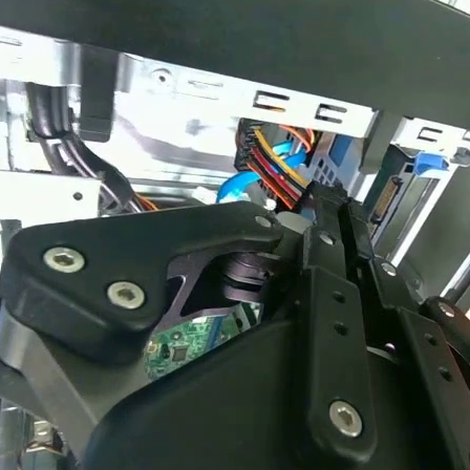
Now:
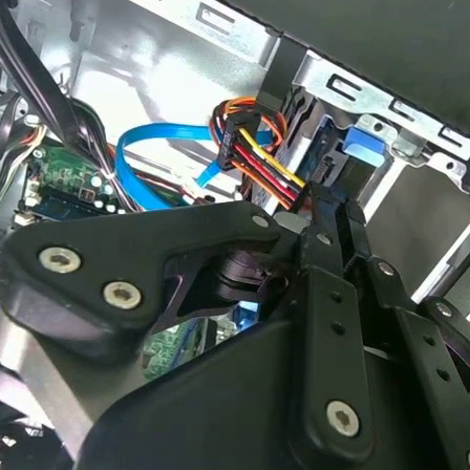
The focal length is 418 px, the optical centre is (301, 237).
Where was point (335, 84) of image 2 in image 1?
[423, 134]
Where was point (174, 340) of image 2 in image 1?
[206, 328]
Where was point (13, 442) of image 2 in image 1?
hidden
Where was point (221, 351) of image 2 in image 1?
on the gripper
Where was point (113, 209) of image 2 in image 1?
hidden
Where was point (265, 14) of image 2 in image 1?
[379, 102]
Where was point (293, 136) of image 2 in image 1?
[338, 153]
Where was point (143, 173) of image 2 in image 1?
[142, 195]
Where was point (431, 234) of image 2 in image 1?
[455, 196]
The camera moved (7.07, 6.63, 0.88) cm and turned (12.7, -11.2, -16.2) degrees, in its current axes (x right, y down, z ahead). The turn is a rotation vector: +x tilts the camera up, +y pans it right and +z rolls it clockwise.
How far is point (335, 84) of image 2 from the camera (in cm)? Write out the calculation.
In image 1: (423, 134)
Lens distortion: small
With the camera's turn undone = (423, 134) rotated by (-12.7, 11.2, 16.2) degrees = (527, 275)
Shift in x = 527 - 335 = 192 px
Pixels from centre = 527 - 301 = 226 px
Depth = (focal length * move right - pixels from centre * move ahead) / shift = (418 * 7.07 - 226 * 0.88) / 192 = (2955.26 - 198.88) / 192 = 2756.38 / 192 = 14.4 cm
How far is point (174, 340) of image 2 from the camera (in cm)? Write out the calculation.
In image 1: (206, 328)
Lens distortion: small
With the camera's turn undone = (206, 328) rotated by (-12.7, 11.2, 16.2) degrees = (249, 405)
Shift in x = 249 - 174 = 75 px
Pixels from centre = 249 - 301 = -52 px
Depth = (focal length * move right - pixels from centre * move ahead) / shift = (418 * 7.07 - (-52) * 0.88) / 75 = (2955.26 - (-45.76)) / 75 = 3001.02 / 75 = 40.0 cm
